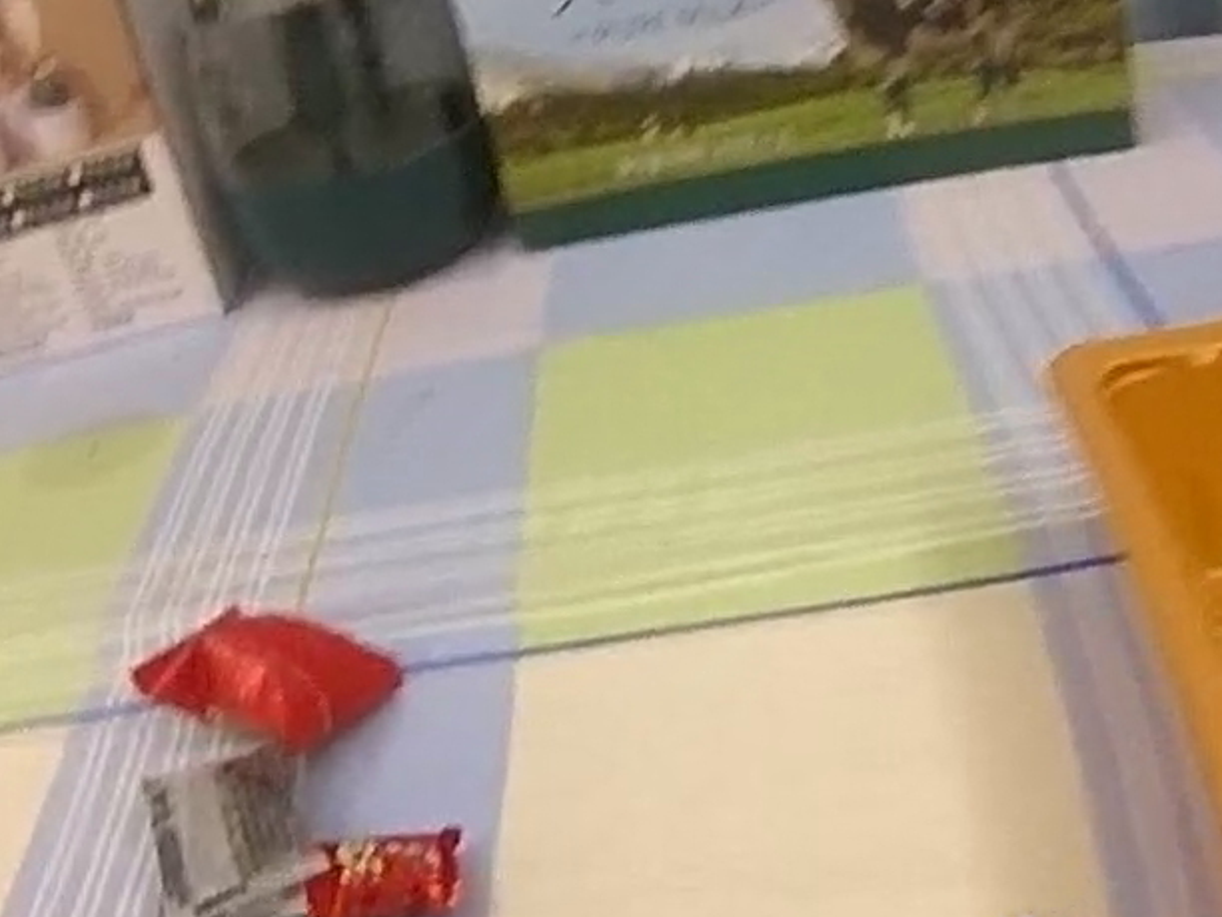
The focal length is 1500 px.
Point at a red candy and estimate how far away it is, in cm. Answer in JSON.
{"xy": [282, 682], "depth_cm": 40.2}
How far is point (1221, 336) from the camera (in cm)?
37.1
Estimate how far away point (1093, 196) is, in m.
0.577
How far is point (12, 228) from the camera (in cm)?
63.0
